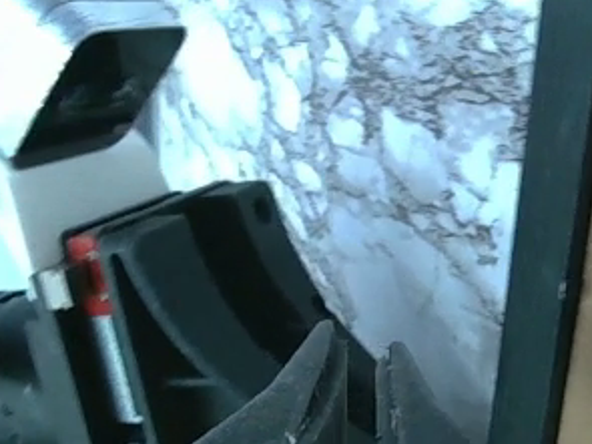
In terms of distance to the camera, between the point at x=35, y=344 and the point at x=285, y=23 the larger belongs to the point at x=285, y=23.
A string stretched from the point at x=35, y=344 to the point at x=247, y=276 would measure six centimetres.
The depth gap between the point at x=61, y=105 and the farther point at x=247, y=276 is three centimetres.
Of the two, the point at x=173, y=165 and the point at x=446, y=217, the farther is the point at x=173, y=165.
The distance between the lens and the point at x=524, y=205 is sixteen centimetres.
